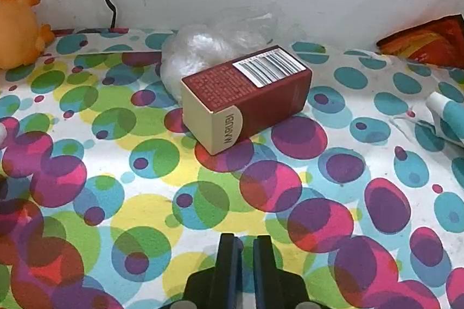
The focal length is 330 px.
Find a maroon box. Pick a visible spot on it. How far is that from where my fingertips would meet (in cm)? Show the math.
Where the fingertips would meet: pixel (245, 246), depth ≈ 12.9 cm
Maroon box: pixel (232, 100), depth ≈ 14.4 cm
Ahead = object depth − fingertip depth = 14.4 − 12.9 = 1.5 cm
Right of the fingertips ≈ -0.6 cm
Down from the fingertips ≈ -6.0 cm
Total distance = √(ahead² + right² + down²) = √(1.5² + (-0.6)² + (-6.0)²) = 6.2 cm
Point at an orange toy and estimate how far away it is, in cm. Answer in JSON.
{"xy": [6, 39], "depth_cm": 16.9}
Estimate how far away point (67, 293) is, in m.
0.110
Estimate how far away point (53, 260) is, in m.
0.118
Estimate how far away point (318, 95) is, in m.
0.197
